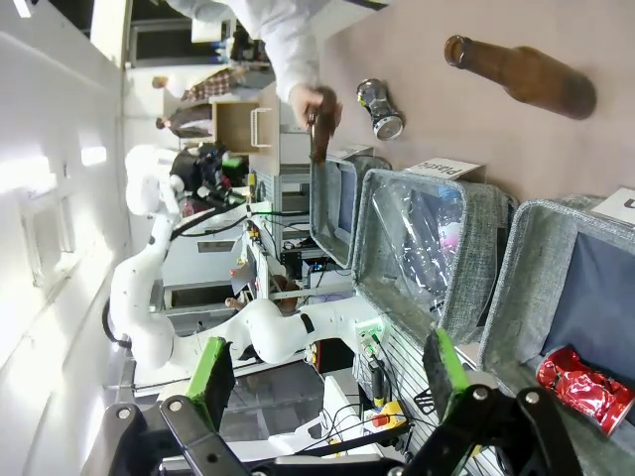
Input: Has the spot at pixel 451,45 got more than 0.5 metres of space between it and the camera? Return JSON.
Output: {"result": false}
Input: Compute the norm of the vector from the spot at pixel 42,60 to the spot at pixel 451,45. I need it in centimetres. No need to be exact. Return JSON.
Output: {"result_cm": 347}
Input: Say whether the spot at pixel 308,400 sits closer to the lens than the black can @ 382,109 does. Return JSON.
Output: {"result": false}
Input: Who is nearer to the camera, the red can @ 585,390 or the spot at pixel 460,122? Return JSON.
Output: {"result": "red can @ 585,390"}
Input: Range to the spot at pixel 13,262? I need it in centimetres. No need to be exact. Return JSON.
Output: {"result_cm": 177}
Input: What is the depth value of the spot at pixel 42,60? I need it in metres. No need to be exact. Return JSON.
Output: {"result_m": 2.16}
